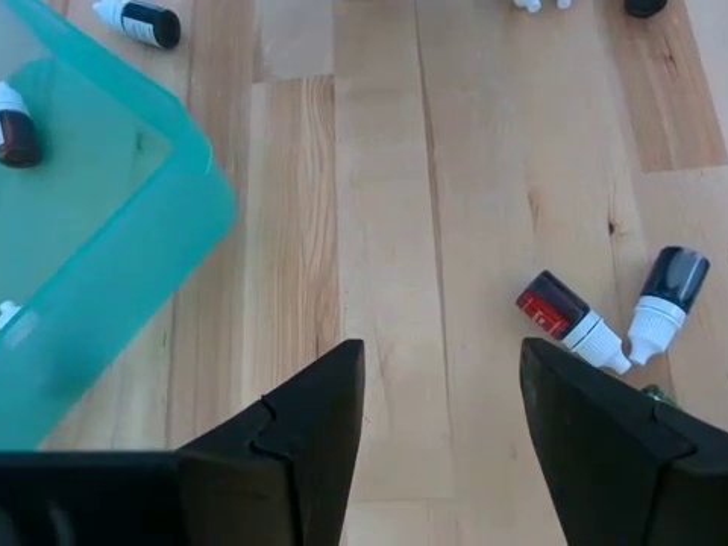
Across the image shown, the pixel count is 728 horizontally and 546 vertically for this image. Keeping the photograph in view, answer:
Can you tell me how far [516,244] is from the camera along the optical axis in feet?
0.695

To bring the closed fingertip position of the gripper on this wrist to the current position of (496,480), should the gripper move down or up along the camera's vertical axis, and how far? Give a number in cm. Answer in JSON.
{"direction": "down", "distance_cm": 6.0}

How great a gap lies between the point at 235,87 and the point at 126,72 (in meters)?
0.080

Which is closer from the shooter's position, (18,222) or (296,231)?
(296,231)

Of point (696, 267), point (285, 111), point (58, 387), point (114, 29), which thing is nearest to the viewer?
point (696, 267)

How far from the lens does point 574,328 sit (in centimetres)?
18.2

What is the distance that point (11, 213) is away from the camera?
262 mm

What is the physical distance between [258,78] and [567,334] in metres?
0.198

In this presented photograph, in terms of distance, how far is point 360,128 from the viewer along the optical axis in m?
0.242

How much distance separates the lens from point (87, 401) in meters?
0.225

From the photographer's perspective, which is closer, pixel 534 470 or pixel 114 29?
pixel 534 470

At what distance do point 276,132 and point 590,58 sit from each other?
159 millimetres

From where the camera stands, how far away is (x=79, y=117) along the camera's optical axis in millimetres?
272

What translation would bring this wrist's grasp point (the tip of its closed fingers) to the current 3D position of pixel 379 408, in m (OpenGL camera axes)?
(-0.011, -0.036, -0.094)

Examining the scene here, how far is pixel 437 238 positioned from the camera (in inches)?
8.63

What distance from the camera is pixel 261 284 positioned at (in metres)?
0.227

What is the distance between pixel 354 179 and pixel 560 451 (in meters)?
0.175

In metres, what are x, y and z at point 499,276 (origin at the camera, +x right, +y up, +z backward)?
(0.059, -0.002, -0.209)

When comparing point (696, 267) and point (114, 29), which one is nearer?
point (696, 267)

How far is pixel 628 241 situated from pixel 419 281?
92mm

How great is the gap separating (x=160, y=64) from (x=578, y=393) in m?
0.279

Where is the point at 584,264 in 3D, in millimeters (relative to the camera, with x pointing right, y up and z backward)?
(95, 4, -204)

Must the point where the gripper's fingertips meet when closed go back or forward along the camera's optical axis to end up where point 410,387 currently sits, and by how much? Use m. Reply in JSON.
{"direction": "forward", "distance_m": 0.094}

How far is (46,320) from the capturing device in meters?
0.177

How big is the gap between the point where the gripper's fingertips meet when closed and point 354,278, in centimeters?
11.6

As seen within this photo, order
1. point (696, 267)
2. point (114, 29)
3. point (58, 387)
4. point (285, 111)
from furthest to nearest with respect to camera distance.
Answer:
point (114, 29)
point (285, 111)
point (58, 387)
point (696, 267)

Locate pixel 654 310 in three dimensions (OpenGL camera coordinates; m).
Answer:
(0.111, -0.014, -0.180)
